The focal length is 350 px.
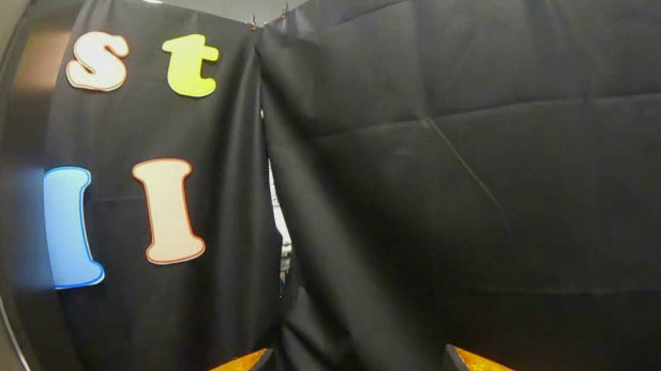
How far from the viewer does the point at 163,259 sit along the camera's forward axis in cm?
80.5

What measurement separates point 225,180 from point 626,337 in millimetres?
1077

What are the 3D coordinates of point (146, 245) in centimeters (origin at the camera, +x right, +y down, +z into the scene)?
(-47.8, 16.4, 77.4)

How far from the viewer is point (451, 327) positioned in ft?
1.974

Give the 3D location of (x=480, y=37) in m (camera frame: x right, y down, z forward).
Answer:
(0.272, -0.322, 0.540)

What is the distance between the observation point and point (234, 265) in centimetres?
96.7

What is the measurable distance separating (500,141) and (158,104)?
867mm

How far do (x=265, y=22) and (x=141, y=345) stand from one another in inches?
52.64

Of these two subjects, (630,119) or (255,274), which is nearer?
(630,119)

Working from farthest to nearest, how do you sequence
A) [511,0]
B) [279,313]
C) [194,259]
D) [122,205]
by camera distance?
[279,313], [194,259], [122,205], [511,0]

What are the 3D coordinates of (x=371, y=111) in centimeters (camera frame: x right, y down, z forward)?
(8.6, -18.4, 72.2)

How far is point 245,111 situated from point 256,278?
1.978 feet

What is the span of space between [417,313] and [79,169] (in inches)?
32.87

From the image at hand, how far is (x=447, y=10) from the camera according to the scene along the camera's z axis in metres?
0.591

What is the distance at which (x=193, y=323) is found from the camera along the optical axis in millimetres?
831

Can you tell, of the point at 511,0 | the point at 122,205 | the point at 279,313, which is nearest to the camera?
the point at 511,0

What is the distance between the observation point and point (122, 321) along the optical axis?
2.189 ft

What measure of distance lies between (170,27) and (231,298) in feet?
3.237

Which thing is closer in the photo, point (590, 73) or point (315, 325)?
point (590, 73)

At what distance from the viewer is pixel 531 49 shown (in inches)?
18.63

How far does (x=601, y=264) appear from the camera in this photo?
39.6 centimetres

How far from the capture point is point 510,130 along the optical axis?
19.98 inches

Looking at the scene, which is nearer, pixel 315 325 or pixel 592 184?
pixel 592 184
